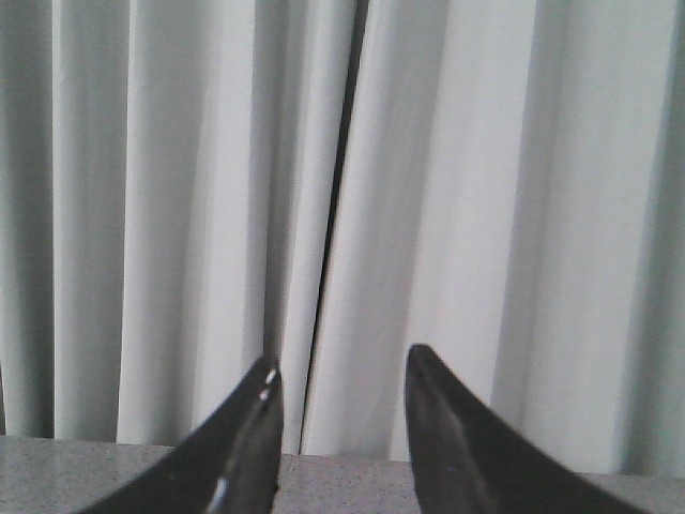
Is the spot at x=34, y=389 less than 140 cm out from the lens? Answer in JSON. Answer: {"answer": true}
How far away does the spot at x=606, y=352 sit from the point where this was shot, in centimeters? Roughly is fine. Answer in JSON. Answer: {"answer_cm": 67}
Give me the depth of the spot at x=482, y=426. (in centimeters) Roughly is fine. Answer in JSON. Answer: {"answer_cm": 8}
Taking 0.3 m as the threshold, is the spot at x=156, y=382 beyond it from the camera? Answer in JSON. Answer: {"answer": true}
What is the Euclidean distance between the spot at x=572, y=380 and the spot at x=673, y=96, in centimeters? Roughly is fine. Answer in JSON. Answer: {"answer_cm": 37}
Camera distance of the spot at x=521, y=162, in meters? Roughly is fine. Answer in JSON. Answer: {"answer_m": 0.62}
